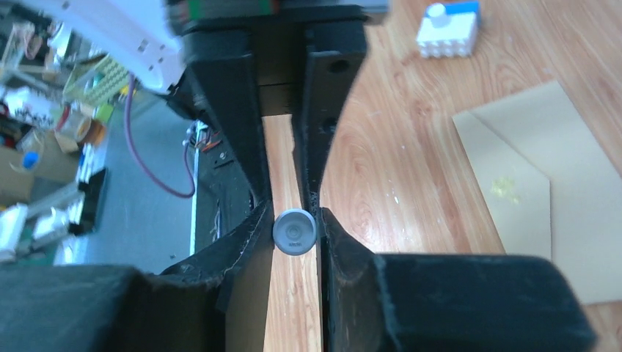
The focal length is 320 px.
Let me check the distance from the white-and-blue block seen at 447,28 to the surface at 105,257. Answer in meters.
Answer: 0.734 m
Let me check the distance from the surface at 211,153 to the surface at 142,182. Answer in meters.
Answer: 0.204 m
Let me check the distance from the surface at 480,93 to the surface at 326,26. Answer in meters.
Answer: 0.341 m
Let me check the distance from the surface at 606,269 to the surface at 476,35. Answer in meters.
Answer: 0.299 m
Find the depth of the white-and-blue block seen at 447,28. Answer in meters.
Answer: 0.397 m
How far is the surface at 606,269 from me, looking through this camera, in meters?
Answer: 0.266 m
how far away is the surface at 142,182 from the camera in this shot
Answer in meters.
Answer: 0.673 m
